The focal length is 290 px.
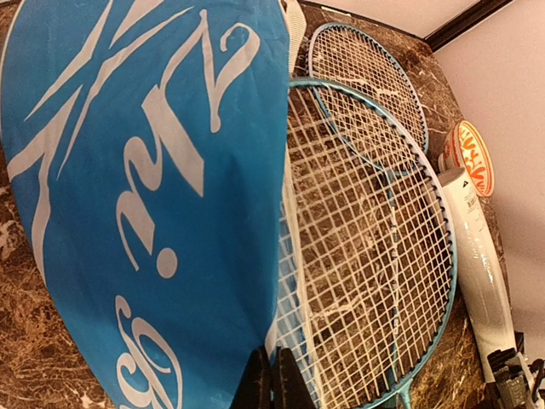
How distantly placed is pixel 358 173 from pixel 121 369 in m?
0.278

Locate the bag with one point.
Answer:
[146,196]

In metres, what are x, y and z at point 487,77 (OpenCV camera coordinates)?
(0.488, -0.282, 0.469)

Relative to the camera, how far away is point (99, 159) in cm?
17.6

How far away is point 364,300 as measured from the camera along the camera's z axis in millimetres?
265

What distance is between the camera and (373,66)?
366 millimetres

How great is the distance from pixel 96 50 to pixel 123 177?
10.9 centimetres

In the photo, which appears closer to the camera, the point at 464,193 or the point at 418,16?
the point at 464,193

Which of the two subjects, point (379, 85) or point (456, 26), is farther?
point (456, 26)

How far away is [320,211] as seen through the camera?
0.266 meters

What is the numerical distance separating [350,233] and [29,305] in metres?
0.280

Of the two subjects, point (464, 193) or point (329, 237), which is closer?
point (329, 237)

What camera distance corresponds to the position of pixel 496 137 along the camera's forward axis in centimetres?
48.9

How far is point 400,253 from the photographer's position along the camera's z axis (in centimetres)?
29.7

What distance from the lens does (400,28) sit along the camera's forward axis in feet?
1.589

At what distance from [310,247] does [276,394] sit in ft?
0.621

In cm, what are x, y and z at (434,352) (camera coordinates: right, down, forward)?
(21.8, 18.9, 30.0)

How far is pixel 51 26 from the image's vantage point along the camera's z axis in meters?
0.164
